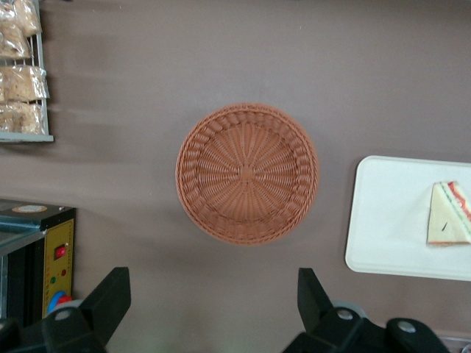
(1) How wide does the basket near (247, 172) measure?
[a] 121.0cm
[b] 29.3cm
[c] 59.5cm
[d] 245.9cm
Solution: b
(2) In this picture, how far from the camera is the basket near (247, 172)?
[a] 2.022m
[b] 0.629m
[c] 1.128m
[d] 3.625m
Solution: b
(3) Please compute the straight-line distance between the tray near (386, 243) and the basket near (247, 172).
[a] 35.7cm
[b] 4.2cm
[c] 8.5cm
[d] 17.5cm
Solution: a
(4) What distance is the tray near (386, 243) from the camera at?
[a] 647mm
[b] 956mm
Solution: a
